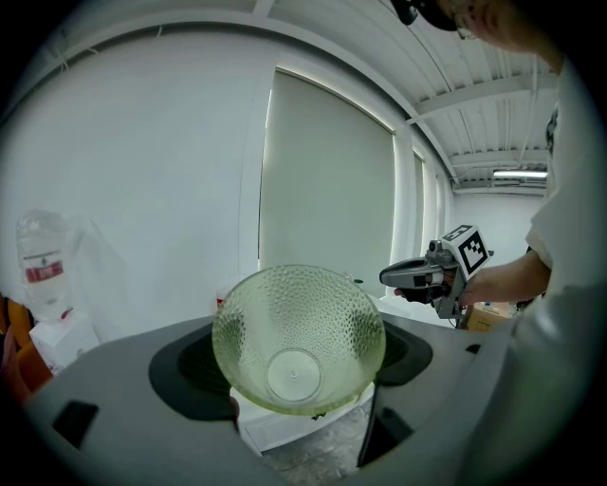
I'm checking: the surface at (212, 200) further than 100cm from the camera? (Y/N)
N

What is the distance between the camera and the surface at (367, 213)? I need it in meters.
1.297

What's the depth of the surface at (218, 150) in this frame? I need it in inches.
21.7

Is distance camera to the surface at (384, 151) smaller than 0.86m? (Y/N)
N

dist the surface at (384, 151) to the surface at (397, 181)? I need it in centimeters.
40.7

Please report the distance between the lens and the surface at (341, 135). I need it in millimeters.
1063

